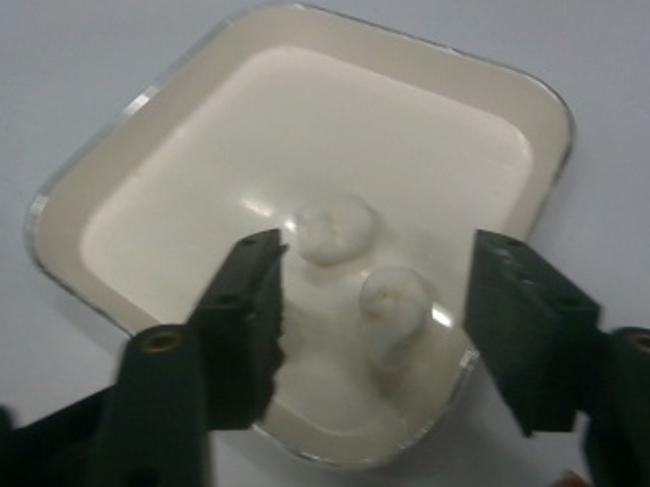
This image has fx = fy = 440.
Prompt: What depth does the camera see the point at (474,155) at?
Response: About 16.5 cm.

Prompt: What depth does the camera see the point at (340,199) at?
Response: About 14.4 cm.

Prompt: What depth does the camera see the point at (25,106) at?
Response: About 20.8 cm.

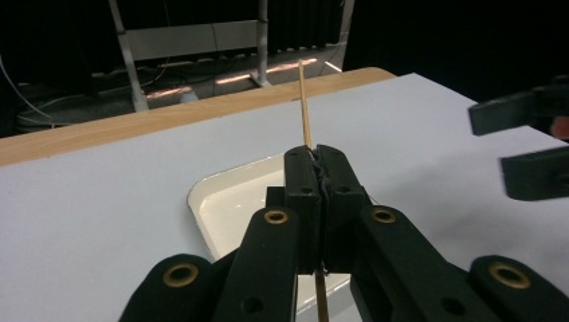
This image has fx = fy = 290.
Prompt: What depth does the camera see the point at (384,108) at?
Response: About 45.3 cm.

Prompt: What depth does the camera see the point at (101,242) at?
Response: About 24.0 cm.

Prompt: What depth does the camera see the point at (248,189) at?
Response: About 29.5 cm.

